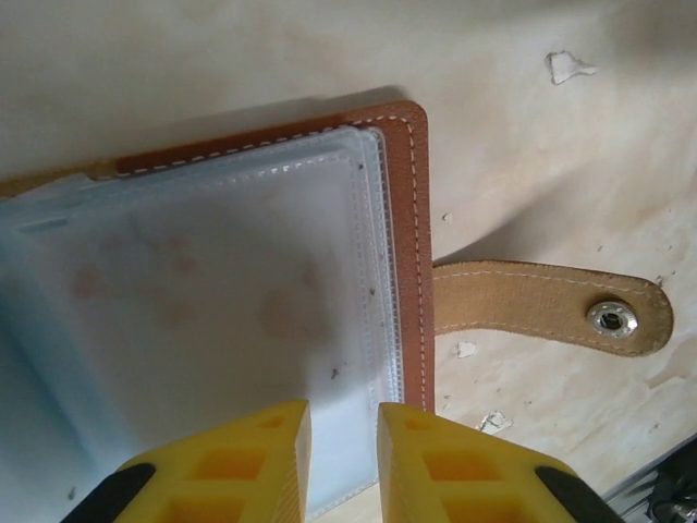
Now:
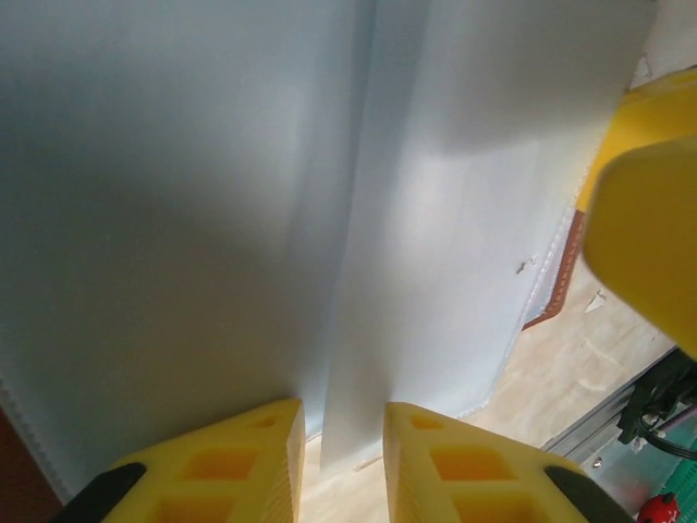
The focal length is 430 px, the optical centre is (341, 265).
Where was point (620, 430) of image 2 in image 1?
[650, 520]
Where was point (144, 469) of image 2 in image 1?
on the gripper
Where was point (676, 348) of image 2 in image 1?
out of view
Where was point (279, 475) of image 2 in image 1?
on the gripper
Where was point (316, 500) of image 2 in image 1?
out of view
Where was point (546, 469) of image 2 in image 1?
on the gripper
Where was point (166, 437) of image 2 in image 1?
on the gripper
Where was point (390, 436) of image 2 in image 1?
on the gripper
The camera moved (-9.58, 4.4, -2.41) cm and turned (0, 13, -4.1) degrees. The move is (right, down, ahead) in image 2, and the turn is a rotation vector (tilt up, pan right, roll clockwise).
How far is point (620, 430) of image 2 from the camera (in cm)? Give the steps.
In image 1: (650, 520)
Lens distortion: small
With the camera's turn undone = (650, 520) rotated by (0, -13, 4.1) degrees = (505, 506)
Parallax in x = 505 − 620 = -115 px
Pixels from centre = 505 − 341 = 164 px
Depth = (focal length × move right − pixels from centre × move ahead) / parallax = (430 × (-9.58) − 164 × (-2.41)) / (-115) = (-4119.4 − (-395.24)) / (-115) = -3724.16 / (-115) = 32.4 cm
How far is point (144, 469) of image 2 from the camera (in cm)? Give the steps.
In image 1: it moves with the camera, so can't triangulate
Depth by eye ≈ 6.2 cm
